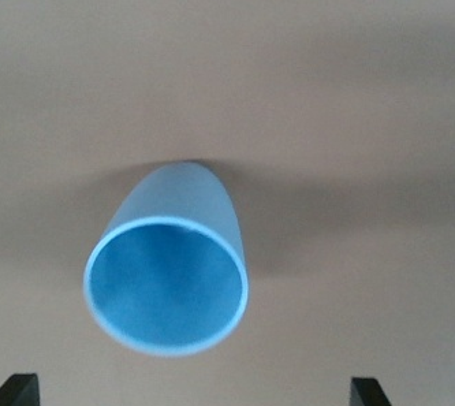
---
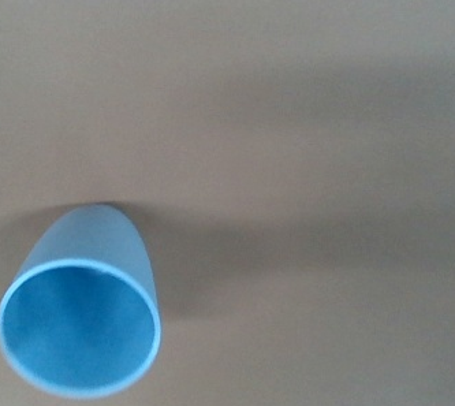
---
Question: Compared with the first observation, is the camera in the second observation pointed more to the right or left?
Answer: right

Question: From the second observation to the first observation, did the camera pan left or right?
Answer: left

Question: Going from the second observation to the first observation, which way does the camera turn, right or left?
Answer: left

